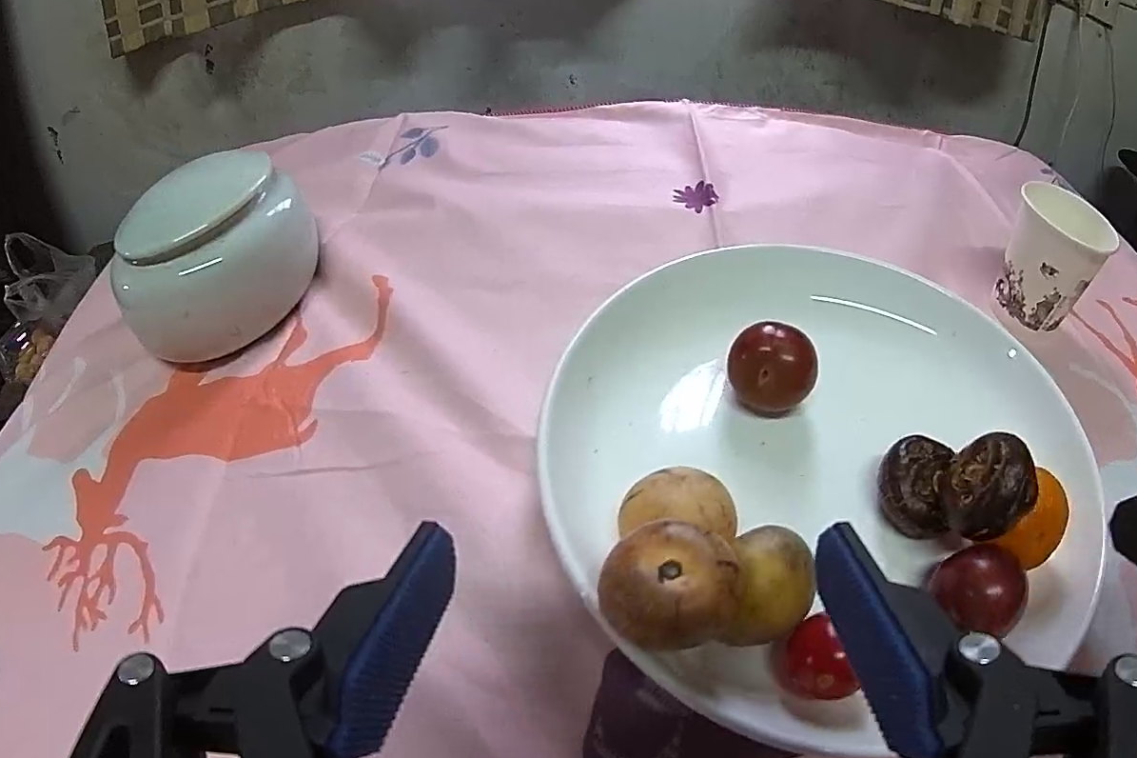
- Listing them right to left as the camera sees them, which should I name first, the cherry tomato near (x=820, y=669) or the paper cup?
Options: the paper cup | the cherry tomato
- the paper cup
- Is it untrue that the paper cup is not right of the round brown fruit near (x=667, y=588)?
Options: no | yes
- yes
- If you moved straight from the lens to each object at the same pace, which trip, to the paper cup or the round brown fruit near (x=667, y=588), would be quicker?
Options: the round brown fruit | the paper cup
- the round brown fruit
